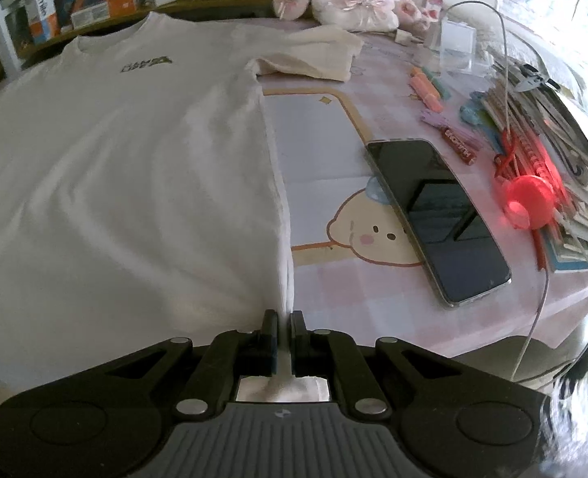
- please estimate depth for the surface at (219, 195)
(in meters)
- about 0.207 m
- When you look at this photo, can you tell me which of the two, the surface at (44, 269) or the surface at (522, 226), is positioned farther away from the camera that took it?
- the surface at (522, 226)
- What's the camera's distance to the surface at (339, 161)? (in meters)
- about 0.247 m
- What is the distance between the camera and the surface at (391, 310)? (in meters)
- about 0.179 m
